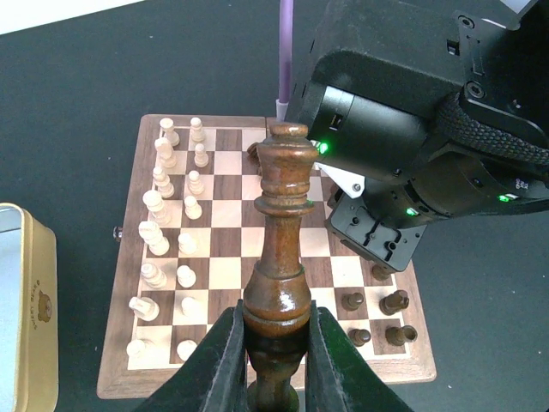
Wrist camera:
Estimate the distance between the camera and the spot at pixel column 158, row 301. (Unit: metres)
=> 0.297m.
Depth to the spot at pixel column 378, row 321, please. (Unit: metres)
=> 0.310m.
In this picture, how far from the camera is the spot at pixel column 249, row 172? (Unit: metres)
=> 0.365m.
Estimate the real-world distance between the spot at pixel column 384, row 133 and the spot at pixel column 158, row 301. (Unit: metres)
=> 0.248m.
